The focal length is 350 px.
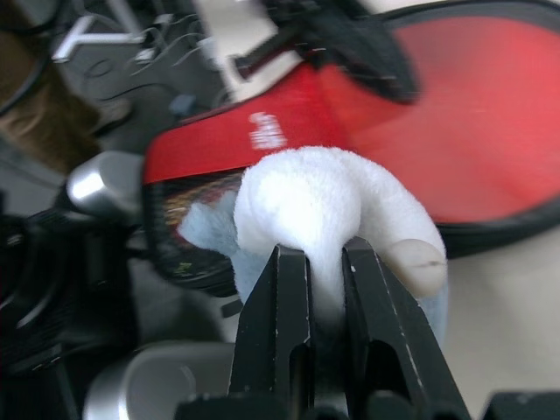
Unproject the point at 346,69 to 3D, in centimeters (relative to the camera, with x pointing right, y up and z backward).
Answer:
(4.0, 8.0, -19.7)

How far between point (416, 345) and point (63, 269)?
303 mm

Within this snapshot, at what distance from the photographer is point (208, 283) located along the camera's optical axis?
0.549 feet

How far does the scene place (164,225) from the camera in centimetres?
18.6

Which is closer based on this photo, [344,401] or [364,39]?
[344,401]

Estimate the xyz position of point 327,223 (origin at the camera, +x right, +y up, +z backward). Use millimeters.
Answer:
(12, -3, -82)

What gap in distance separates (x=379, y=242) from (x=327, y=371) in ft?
0.123

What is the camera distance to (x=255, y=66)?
0.202 metres

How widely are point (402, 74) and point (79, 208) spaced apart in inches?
13.07

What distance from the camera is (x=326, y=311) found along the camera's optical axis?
0.077m

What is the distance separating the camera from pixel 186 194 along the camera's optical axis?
19.1 cm

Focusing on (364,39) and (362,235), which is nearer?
(362,235)

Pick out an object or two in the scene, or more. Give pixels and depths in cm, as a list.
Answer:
- white logo [263,131]: 20.3 cm

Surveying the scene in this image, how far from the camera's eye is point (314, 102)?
20.9 centimetres

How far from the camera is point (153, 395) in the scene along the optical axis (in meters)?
0.264

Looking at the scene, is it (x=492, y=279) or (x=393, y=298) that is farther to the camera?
(x=492, y=279)

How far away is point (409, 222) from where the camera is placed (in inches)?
3.92

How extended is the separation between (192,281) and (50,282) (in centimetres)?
17.3
